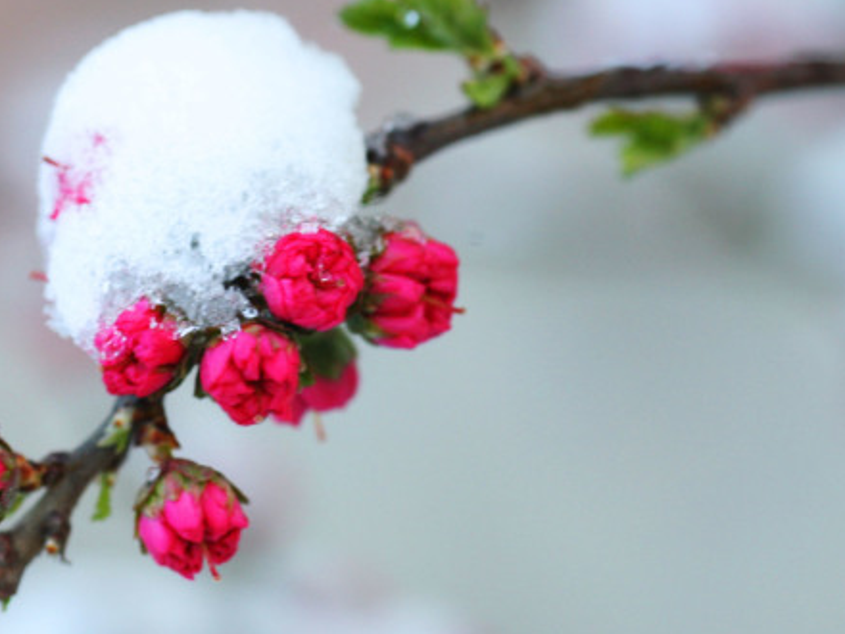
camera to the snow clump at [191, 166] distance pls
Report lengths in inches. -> 6.6
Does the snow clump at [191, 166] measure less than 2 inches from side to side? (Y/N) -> Y
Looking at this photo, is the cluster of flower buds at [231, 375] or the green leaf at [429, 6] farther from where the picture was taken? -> green leaf
